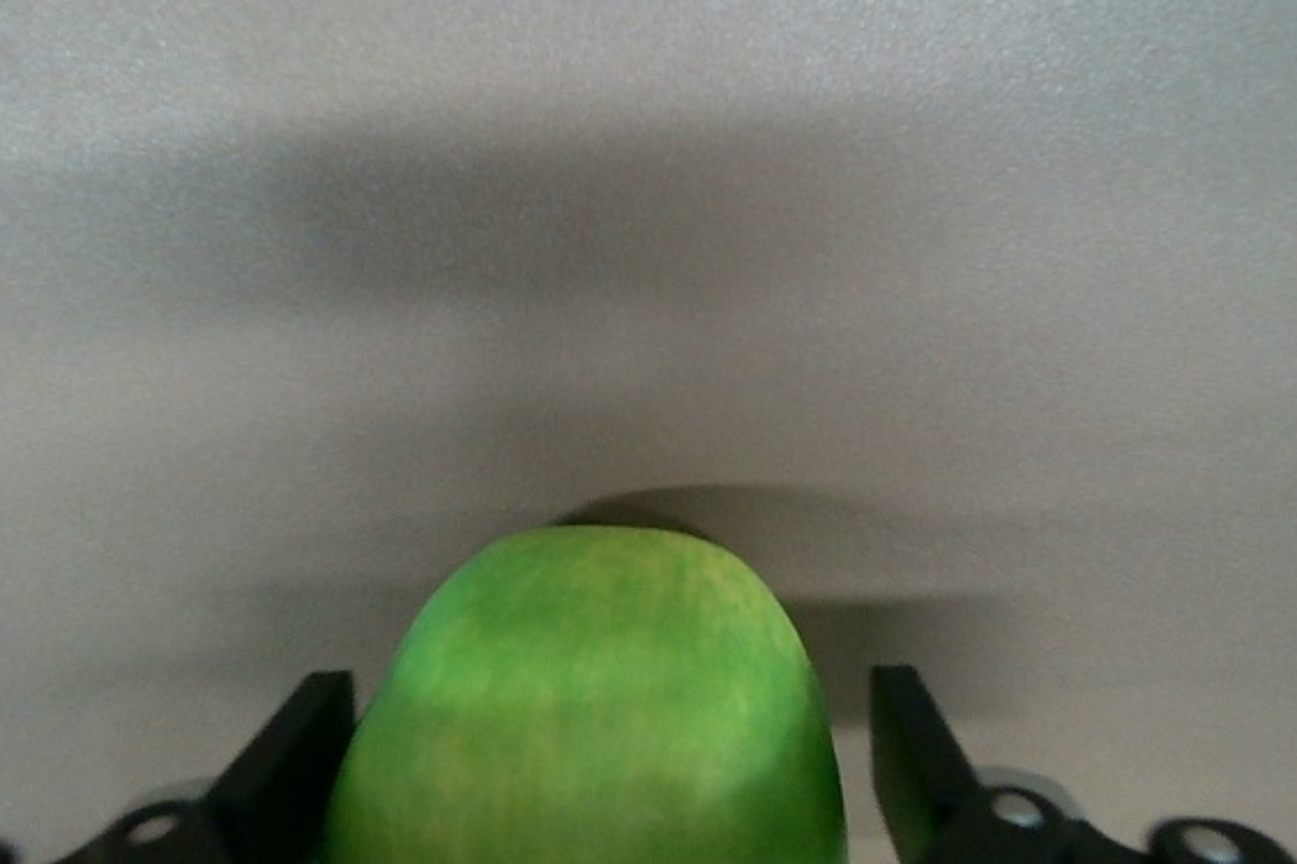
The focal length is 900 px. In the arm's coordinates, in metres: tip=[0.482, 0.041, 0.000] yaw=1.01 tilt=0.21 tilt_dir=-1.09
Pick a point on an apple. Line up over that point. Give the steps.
Apple: at (586, 720)
Spot straight below the gripper: (619, 666)
Error right in the image ≈ 0.005 m (measured parallel to the ground, though from here the point appears left of the landing spot)
Error up in the image ≈ 0.030 m (measured parallel to the ground, though from here the point appears below the landing spot)
Image right, in the arm's axes = (cos(yaw), sin(yaw)) = (cos(1.01), sin(1.01)) = (0.532, 0.847)
Image up, in the arm's axes = (-sin(yaw), cos(yaw)) = (-0.847, 0.532)
Move = error right · image right + error up · image up = 0.005 · (0.532, 0.847) + 0.030 · (-0.847, 0.532) = (-0.023, 0.020) m
Target = tip + move = (0.482, 0.041) + (-0.023, 0.020) = (0.459, 0.061) m
Distance to move = √((-0.023)² + 0.020²) = 0.030 m
Lined up before moving (within 0.02 m)? 0.030 ≥ 0.02, so no
